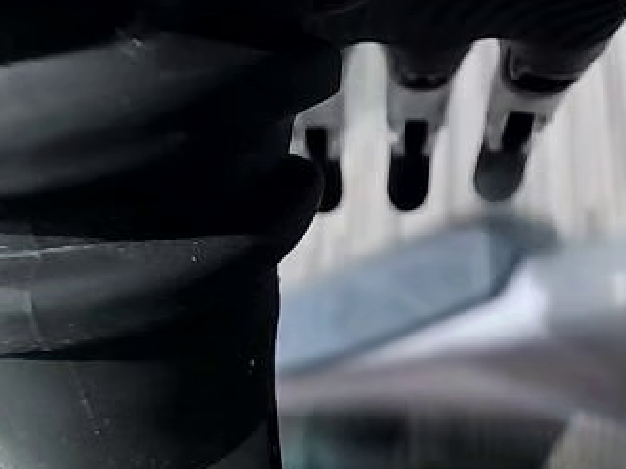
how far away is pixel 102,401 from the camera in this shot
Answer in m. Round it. 0.07
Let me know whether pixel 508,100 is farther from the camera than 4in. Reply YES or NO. YES
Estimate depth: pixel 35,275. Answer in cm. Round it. 6
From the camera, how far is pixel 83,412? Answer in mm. 74
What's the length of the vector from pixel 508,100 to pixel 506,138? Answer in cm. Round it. 2
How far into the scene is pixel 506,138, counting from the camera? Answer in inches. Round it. 7
